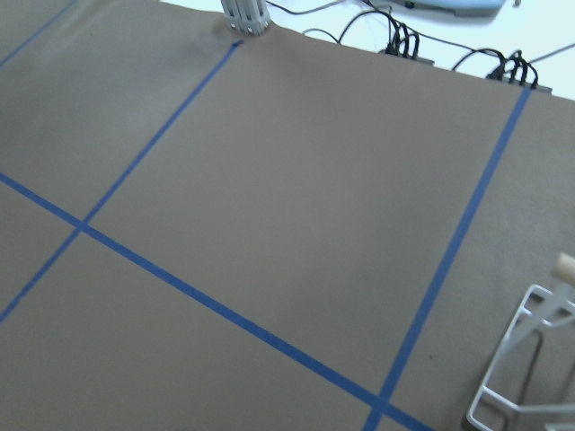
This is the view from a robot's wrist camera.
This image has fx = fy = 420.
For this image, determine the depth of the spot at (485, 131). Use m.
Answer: 0.475 m
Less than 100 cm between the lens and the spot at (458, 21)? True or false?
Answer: True
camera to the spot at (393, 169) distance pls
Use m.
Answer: 0.470 m
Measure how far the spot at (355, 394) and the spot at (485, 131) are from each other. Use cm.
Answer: 32.3 cm
